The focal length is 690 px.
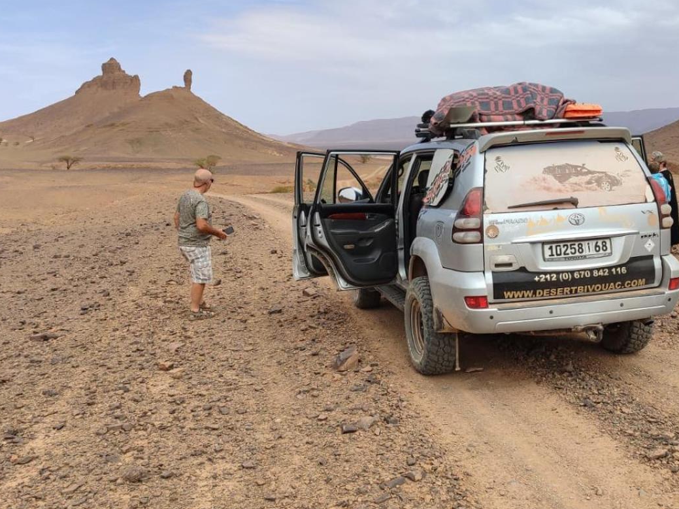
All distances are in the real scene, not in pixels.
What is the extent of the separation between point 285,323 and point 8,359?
8.34ft

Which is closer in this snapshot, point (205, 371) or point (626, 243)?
point (626, 243)

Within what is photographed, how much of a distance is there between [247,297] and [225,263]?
265 cm

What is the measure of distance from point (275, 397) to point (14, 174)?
4927cm

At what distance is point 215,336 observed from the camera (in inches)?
278

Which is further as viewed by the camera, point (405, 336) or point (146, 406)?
point (405, 336)

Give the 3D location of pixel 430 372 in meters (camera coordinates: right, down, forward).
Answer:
(0.71, 0.90, 5.34)

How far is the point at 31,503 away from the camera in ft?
12.6

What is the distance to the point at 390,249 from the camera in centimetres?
693

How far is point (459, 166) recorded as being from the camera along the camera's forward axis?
5.05 meters

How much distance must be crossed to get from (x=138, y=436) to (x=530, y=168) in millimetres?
3169

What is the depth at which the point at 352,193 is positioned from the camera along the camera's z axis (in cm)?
712

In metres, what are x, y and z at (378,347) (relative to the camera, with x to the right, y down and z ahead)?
(0.36, 0.85, 6.39)

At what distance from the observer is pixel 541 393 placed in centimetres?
490

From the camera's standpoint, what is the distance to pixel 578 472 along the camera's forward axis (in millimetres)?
3736

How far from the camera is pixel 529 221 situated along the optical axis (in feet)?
15.3

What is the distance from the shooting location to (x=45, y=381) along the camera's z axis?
5869 mm

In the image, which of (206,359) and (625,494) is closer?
(625,494)

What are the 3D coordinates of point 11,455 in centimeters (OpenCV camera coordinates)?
(-195, 119, 444)

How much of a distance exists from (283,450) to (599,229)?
8.41 ft

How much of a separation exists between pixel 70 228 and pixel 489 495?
54.9 feet

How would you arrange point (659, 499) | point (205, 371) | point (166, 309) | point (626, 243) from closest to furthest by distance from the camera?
point (659, 499) < point (626, 243) < point (205, 371) < point (166, 309)

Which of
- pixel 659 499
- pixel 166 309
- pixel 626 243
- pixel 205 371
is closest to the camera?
pixel 659 499
